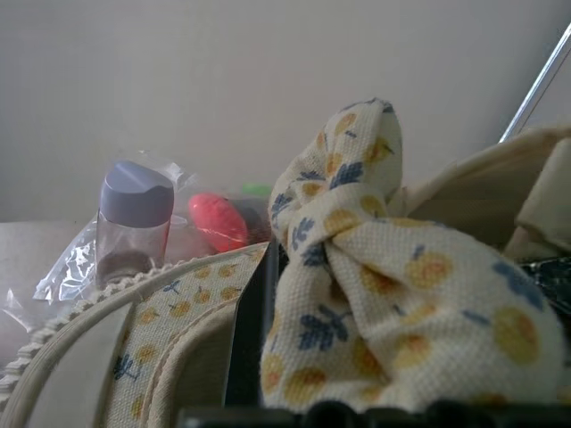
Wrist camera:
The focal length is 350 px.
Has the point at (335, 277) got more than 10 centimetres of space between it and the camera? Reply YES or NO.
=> NO.
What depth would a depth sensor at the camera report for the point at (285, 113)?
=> Its depth is about 63.4 centimetres.
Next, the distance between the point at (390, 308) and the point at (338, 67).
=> They're about 63.9 centimetres apart.
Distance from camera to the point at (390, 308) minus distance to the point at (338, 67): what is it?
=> Depth difference is -56.6 centimetres.
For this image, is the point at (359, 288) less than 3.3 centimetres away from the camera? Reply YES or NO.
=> NO.
